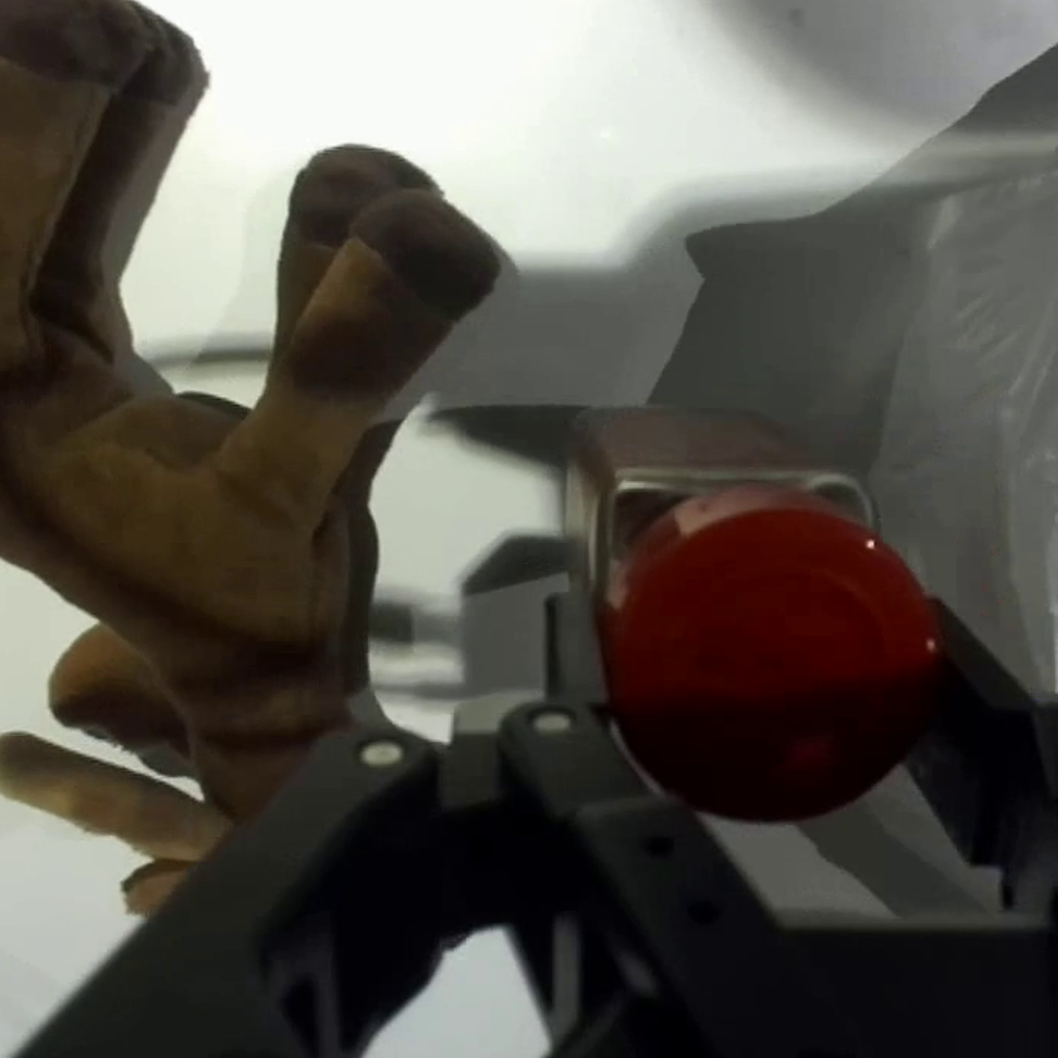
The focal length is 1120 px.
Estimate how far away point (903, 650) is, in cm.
15.0
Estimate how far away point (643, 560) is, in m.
0.154
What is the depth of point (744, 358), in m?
0.286
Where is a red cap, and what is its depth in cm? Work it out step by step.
Pixel: (775, 649)
Edges: (606, 652), (939, 652)
Apparent size = 939 - 606 = 333 px
Actual size ≈ 4.4 cm
Depth = focal length × actual size / apparent size = 1120 × 4.4 / 333 = 14.8 cm
